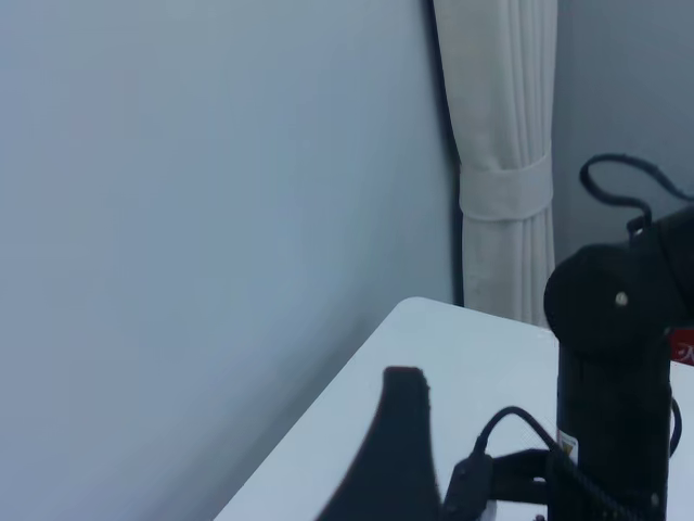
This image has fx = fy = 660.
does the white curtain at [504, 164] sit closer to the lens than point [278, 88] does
no
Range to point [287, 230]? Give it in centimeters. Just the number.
77.0
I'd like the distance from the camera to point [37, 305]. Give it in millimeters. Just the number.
544
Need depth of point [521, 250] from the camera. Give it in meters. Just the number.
1.062
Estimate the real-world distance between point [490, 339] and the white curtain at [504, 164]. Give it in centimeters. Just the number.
30.1
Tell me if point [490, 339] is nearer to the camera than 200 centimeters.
yes
